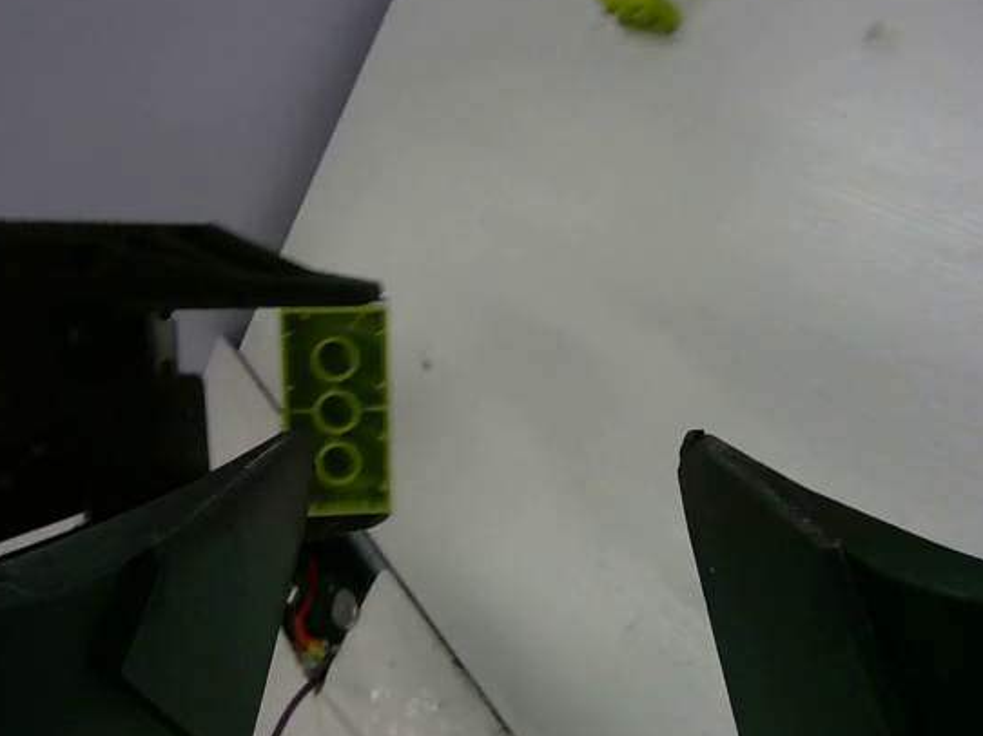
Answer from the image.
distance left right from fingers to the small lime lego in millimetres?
right 88mm
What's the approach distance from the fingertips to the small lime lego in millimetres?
approximately 360mm
